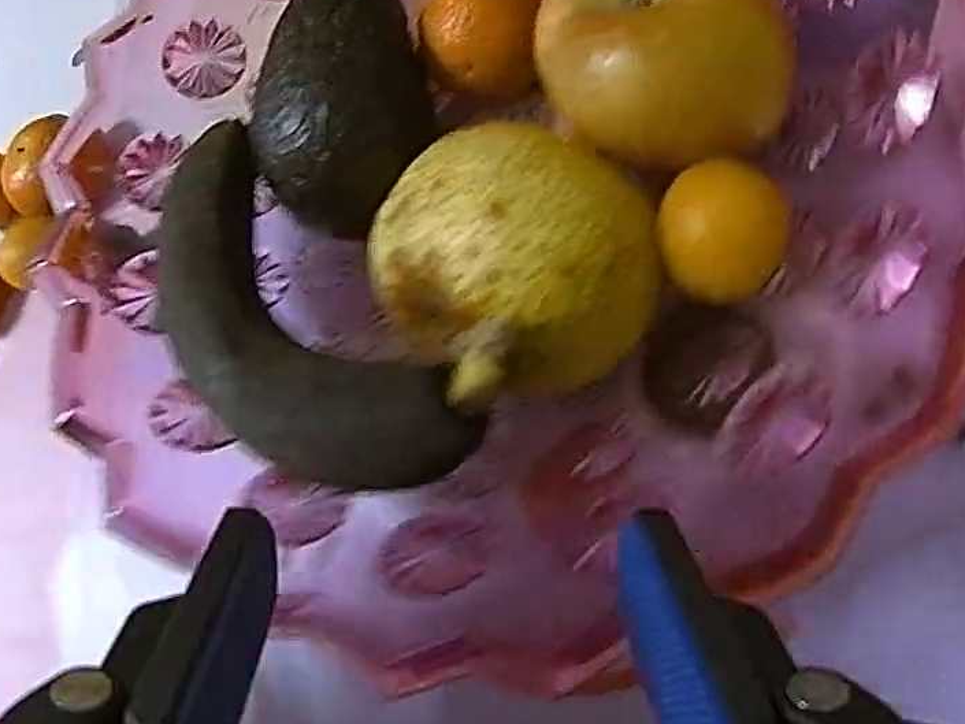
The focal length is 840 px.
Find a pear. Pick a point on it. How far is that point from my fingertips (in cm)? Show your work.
Where the fingertips would meet: pixel (453, 541), depth ≈ 12.9 cm
Pear: pixel (513, 242), depth ≈ 18.0 cm
Ahead = object depth - fingertip depth = 18.0 - 12.9 = 5.1 cm
Right of the fingertips ≈ 1.4 cm
Down from the fingertips ≈ -5.1 cm
Straight-line distance = √(ahead² + right² + down²) = √(5.1² + 1.4² + (-5.1)²) = 7.3 cm
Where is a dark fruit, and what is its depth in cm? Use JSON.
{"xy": [701, 368], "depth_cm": 20.2}
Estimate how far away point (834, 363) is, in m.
0.167
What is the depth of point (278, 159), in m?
0.236
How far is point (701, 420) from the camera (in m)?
0.191
